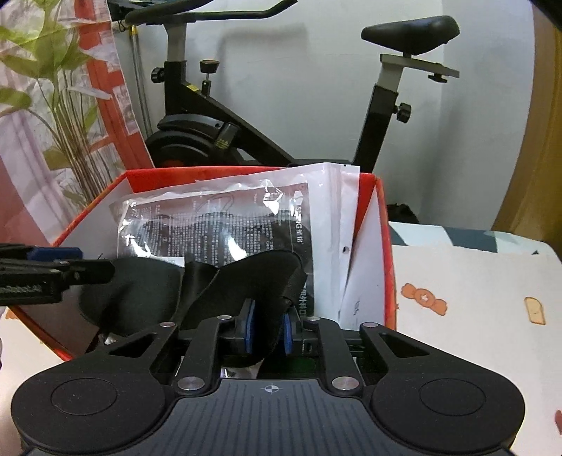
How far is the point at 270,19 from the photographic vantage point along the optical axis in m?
0.65

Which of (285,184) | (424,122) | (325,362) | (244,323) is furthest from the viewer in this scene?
(424,122)

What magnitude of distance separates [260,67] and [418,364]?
3.236 ft

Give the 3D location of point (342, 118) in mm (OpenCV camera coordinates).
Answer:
(258, -451, 833)

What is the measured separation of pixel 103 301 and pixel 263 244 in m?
0.16

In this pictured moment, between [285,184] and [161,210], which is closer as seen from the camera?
[285,184]

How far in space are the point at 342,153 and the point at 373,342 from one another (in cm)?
95.7

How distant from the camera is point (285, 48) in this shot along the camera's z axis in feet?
2.34

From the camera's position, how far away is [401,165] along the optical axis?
89.3cm

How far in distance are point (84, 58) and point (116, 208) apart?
45.9 centimetres

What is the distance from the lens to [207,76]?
60.4 cm

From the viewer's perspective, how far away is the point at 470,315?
0.754ft

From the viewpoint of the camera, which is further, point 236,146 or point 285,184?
point 236,146

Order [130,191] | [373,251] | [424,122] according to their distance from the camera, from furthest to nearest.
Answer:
[424,122]
[130,191]
[373,251]

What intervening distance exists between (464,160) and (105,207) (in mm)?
792

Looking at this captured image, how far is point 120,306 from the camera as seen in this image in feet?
0.63

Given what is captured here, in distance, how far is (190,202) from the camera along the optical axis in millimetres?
263

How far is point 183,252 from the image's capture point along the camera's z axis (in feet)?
0.85

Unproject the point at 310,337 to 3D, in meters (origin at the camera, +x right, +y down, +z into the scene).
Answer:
(0.016, 0.037, 0.098)

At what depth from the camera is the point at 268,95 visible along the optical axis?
84.9 centimetres

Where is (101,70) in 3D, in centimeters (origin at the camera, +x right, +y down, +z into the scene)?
(-41.2, -42.4, 43.1)

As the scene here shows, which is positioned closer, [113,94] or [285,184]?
[285,184]

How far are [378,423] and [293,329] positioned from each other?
63 millimetres
